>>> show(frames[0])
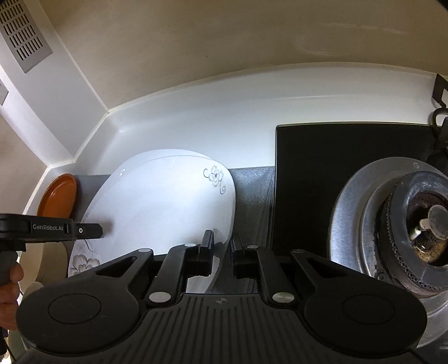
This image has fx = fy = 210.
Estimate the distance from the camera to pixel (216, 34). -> approximately 254 mm
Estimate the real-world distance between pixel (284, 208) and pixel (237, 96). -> approximately 217 mm
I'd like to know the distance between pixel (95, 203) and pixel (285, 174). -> approximately 254 mm
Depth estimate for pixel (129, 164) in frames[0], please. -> approximately 275 mm
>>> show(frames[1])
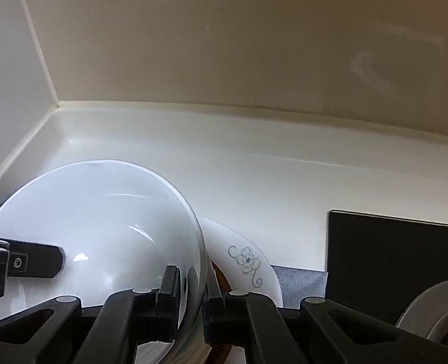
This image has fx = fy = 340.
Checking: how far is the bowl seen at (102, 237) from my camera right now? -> approximately 171 mm
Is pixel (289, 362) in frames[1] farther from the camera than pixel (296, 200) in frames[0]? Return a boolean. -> false
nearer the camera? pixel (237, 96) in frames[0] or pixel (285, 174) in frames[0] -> pixel (285, 174) in frames[0]
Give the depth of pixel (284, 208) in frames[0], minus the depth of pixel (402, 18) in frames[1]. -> -76 mm
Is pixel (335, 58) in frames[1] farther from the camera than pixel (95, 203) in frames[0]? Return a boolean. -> true
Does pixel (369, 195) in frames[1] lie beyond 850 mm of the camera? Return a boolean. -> false
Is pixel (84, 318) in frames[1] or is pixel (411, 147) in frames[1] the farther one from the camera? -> pixel (411, 147) in frames[1]
